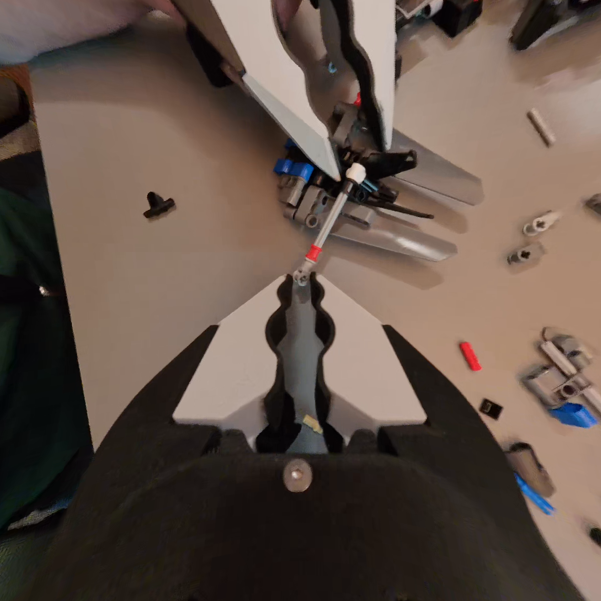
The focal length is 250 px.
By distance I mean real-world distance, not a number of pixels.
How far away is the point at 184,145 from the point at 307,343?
173 millimetres

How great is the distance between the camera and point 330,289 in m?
0.115

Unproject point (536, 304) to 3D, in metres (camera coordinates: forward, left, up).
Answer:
(0.136, -0.127, -0.002)

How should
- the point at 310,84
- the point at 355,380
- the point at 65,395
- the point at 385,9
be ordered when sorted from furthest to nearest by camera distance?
the point at 65,395, the point at 310,84, the point at 385,9, the point at 355,380

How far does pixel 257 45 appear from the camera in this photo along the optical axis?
0.352 ft

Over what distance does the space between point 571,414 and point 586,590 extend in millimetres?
83

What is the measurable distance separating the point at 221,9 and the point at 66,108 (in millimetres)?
207

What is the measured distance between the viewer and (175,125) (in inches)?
7.60

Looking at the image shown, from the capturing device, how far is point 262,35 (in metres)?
0.106

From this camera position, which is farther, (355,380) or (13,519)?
(13,519)

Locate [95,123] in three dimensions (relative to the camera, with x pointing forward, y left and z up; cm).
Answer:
(20.7, 16.8, 14.5)

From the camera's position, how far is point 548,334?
132 millimetres

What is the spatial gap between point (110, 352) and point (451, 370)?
0.223 metres

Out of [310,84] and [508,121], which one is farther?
[310,84]

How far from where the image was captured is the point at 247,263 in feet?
0.557

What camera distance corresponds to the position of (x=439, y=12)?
0.520 feet

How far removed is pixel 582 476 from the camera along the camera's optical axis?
0.123 m

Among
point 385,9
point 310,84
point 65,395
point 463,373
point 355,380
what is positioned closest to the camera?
point 355,380

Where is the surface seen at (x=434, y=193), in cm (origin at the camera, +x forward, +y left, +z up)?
(15.3, -8.1, 6.5)

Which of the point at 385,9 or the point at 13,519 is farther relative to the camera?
the point at 13,519

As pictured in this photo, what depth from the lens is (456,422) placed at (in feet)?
0.206

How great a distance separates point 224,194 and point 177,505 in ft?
0.580

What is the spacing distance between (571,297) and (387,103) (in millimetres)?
139
